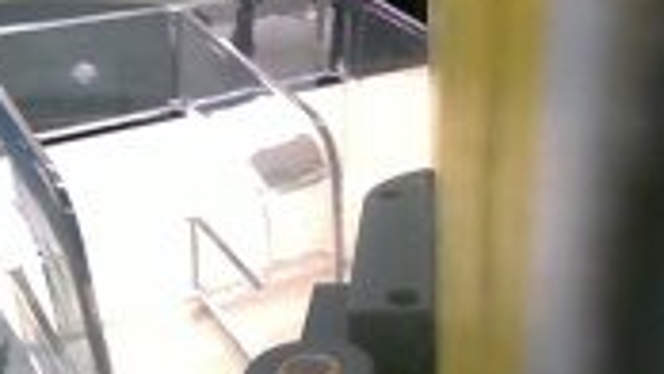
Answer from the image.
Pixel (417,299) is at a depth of 0.093 meters.
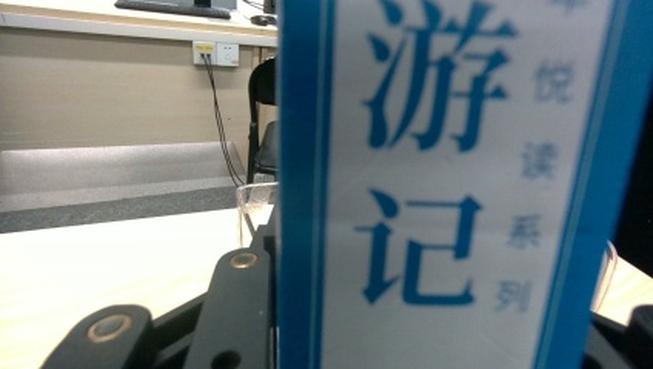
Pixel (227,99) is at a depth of 1.392 meters.
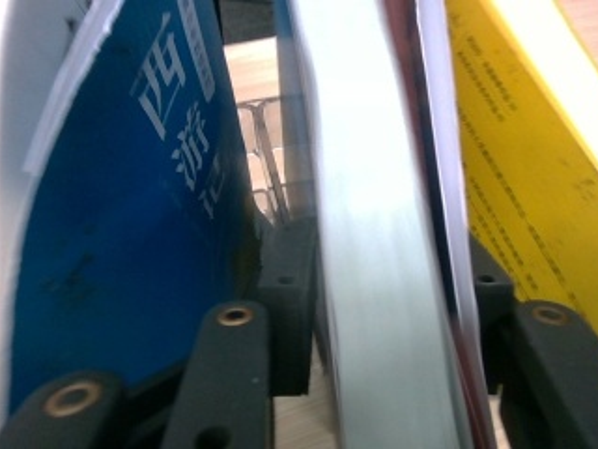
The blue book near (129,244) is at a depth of 0.103 meters.
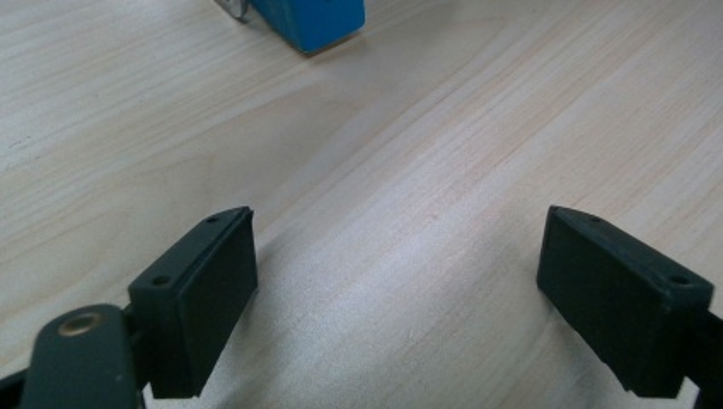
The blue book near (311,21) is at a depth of 0.133 meters.
